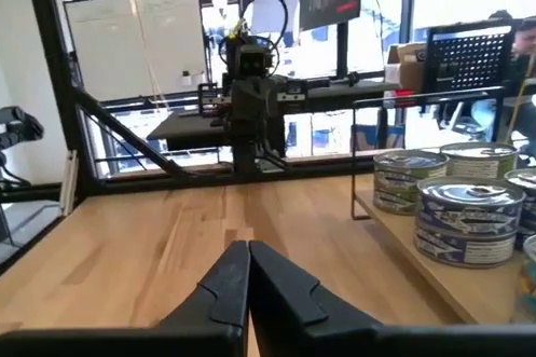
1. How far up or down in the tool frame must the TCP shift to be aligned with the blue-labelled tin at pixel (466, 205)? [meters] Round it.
Down: 0.06 m
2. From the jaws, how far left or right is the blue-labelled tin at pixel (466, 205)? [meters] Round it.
Right: 0.21 m
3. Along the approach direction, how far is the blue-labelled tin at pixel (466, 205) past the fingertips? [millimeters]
192 mm
